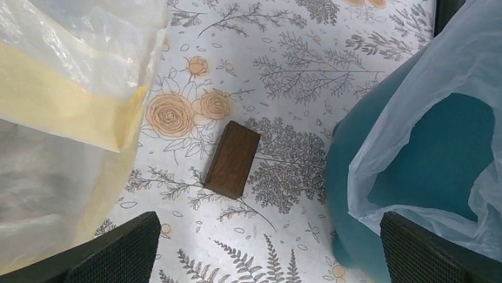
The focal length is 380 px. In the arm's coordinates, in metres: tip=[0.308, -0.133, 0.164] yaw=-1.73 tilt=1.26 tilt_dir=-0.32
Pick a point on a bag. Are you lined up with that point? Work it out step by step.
Bag: at (35, 30)
Going straight down, the gripper lands at: (182, 257)
Gap right in the picture ~ -0.092 m
Gap up in the picture ~ 0.057 m
Picture right, in the arm's axes = (cos(yaw), sin(yaw)) = (cos(-1.73), sin(-1.73)) = (-0.159, -0.987)
Picture up, in the arm's axes = (-sin(yaw), cos(yaw)) = (0.987, -0.159)
Move = gap right * picture right + gap up * picture up = -0.092 * (-0.159, -0.987) + 0.057 * (0.987, -0.159) = (0.071, 0.082) m
Target = tip + move = (0.308, -0.133) + (0.071, 0.082) = (0.379, -0.051) m
Distance to move = sqrt(0.071**2 + 0.082**2) = 0.108 m
Lined up (within 0.02 m)? 0.108 >= 0.02, so no
